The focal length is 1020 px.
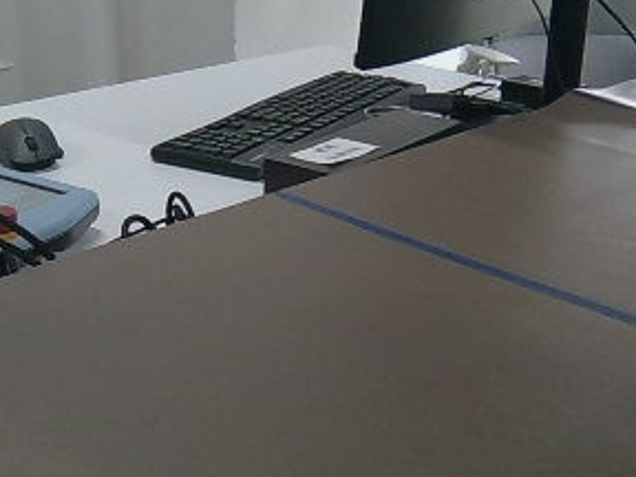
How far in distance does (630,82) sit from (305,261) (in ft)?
1.894

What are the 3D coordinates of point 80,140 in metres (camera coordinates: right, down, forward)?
(-0.265, -0.109, 1.152)

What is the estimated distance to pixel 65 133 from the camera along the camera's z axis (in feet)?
3.869

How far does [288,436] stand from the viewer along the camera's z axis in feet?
1.454

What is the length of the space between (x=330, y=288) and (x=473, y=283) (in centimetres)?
8.4

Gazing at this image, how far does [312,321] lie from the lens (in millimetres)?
549

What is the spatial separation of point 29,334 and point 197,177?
527 millimetres

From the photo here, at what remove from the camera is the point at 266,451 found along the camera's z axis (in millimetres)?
432

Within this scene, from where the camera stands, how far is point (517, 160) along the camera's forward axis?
816mm

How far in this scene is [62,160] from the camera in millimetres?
1083

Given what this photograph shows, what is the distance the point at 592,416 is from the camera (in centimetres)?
46.6

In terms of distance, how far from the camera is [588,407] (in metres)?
0.474

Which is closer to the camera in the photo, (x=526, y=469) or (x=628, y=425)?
(x=526, y=469)

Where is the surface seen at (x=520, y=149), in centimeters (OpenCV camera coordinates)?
(16.4, -7.2, 84.7)

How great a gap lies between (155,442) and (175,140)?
706 millimetres

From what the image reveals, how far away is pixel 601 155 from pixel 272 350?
1.382 feet

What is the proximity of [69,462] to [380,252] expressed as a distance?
27.4cm

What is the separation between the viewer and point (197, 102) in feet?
4.299

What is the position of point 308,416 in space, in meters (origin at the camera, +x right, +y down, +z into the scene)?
(-0.004, 0.080, 0.459)
